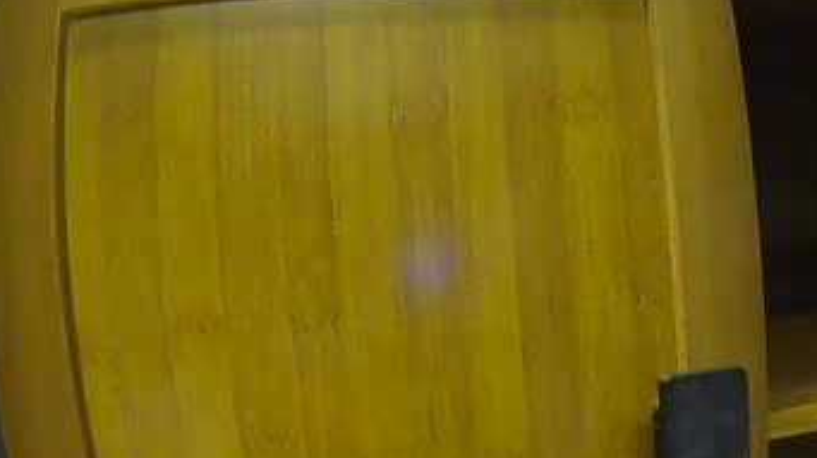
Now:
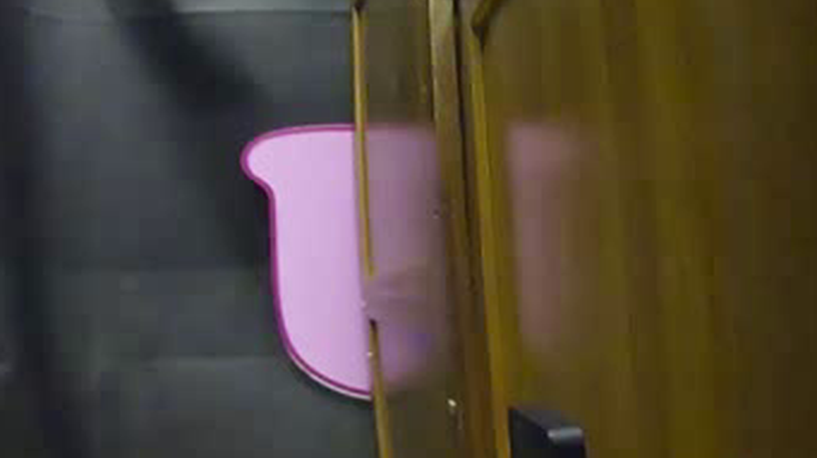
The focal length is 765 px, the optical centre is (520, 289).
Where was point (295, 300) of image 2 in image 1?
hidden
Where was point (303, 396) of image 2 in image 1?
hidden
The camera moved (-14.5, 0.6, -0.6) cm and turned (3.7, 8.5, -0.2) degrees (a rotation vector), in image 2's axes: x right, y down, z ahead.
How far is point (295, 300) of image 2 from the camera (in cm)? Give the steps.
Match in image 1: hidden, so can't triangulate
Estimated depth ≈ 63.3 cm
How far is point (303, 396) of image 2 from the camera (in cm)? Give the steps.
Match in image 1: hidden, so can't triangulate
Estimated depth ≈ 63.5 cm
